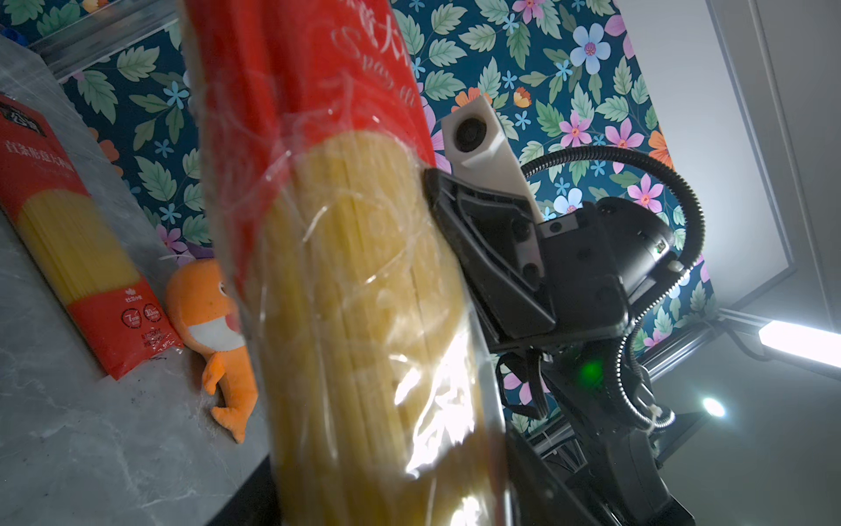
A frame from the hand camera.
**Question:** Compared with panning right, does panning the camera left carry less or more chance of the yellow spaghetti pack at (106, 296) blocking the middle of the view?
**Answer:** more

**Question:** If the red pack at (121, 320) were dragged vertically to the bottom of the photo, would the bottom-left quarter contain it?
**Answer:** yes

